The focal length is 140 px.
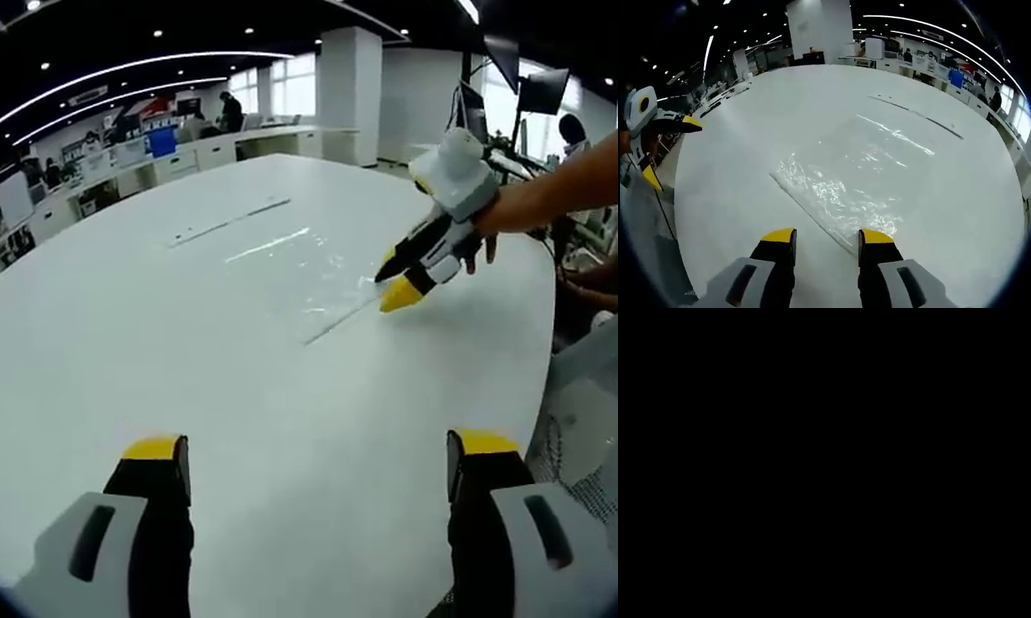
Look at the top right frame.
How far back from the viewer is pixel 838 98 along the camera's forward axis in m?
0.345

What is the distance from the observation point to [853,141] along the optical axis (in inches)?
8.48

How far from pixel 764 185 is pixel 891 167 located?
0.585 feet

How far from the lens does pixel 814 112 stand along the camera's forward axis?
292 millimetres

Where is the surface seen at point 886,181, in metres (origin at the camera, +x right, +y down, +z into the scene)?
(0.078, 0.022, 0.160)

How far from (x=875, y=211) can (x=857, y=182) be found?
4.4 cm

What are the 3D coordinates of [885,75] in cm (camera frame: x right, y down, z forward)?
(33.0, -49.2, 58.2)

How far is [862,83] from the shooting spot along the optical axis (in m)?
0.448

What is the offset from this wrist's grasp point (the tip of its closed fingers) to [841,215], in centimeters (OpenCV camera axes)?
(0.5, 0.0, 1.0)

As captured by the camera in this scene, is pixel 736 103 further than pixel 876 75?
No

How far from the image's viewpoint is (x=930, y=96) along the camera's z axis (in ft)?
1.293

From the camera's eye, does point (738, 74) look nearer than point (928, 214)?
No

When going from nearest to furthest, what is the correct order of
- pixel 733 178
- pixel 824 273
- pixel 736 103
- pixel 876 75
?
pixel 824 273
pixel 733 178
pixel 736 103
pixel 876 75

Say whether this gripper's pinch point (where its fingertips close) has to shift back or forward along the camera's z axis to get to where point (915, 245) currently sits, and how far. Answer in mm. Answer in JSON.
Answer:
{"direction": "back", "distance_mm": 26}

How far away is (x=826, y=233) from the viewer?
12.6cm

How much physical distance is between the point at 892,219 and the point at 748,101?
23.29 inches

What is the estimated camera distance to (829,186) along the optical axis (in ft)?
0.537

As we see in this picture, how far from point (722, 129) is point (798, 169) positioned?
12.60 inches

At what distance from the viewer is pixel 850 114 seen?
0.914 ft

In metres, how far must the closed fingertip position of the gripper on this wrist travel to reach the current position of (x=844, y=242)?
0.026

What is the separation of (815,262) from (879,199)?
99 millimetres

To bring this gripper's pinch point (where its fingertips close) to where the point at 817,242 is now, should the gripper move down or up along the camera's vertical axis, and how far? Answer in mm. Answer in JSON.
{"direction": "down", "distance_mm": 23}

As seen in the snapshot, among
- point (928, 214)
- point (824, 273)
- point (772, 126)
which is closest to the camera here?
point (824, 273)

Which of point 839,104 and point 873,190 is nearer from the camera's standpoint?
point 873,190

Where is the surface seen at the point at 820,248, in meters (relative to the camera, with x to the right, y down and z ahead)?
(-0.006, 0.083, 0.115)

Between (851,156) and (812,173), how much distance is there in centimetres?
6.2

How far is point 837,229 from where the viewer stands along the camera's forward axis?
5.04 inches
